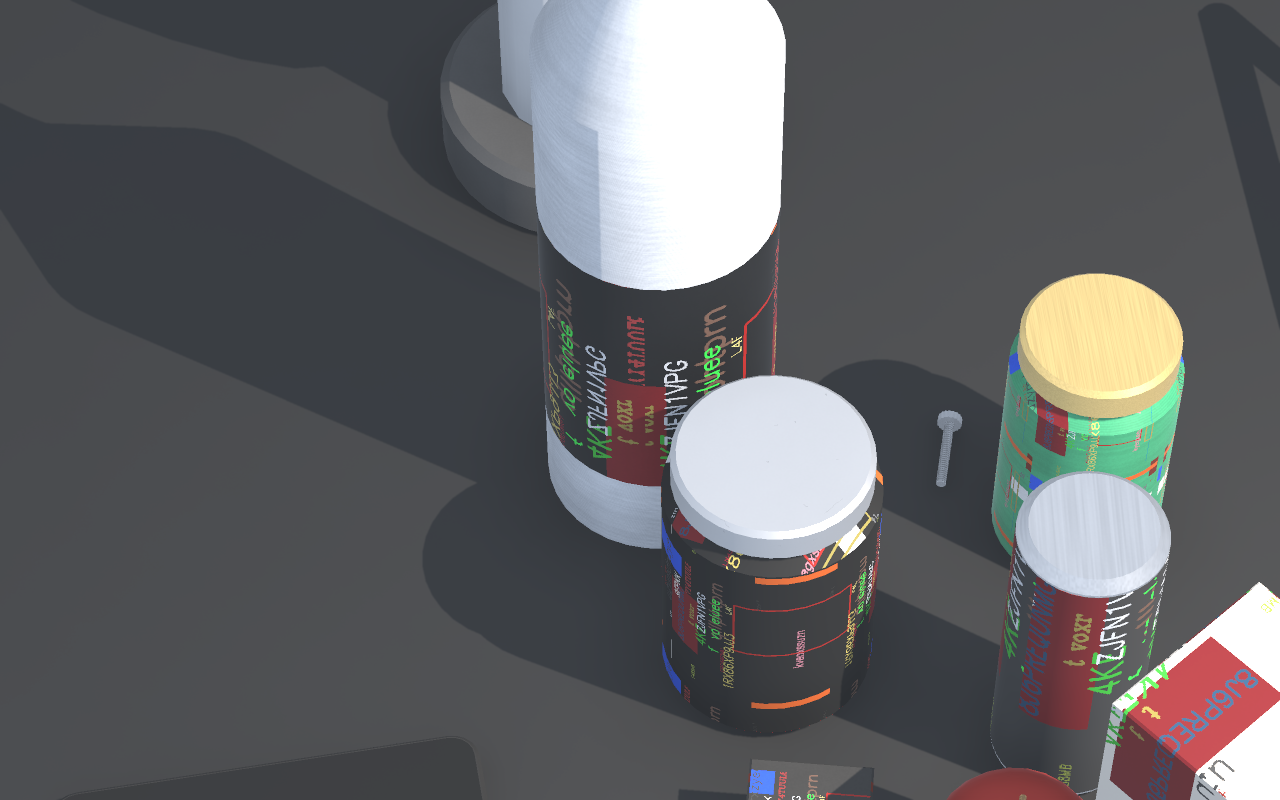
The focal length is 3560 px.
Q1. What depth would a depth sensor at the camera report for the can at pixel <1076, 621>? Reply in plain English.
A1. Around 1.21 metres.

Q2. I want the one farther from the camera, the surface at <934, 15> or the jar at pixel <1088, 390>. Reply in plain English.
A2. The surface at <934, 15> is further.

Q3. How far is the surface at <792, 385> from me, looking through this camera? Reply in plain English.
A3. Roughly 1.27 metres from the viewpoint.

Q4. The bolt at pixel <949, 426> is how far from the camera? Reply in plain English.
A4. Its depth is about 1.40 metres.

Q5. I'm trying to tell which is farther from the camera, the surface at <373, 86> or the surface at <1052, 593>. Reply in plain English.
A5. That's the surface at <373, 86>.

